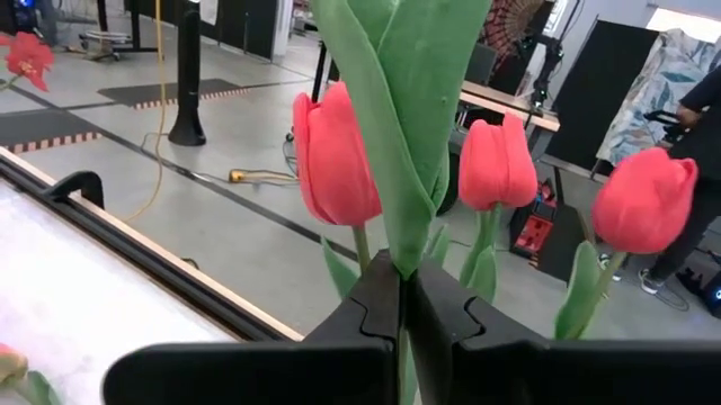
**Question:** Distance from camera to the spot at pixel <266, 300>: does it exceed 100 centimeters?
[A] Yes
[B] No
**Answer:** [A] Yes

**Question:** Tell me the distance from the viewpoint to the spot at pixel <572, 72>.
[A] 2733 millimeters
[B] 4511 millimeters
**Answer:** [B] 4511 millimeters

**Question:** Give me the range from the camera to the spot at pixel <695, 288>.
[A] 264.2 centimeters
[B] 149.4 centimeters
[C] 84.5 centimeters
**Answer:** [A] 264.2 centimeters

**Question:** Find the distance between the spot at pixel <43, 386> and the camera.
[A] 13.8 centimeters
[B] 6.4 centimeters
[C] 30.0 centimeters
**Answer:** [C] 30.0 centimeters

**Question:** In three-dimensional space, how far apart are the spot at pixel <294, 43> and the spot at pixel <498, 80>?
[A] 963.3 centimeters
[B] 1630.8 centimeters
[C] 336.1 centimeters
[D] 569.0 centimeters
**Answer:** [C] 336.1 centimeters

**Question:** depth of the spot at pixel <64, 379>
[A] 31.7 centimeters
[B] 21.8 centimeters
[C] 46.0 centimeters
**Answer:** [A] 31.7 centimeters

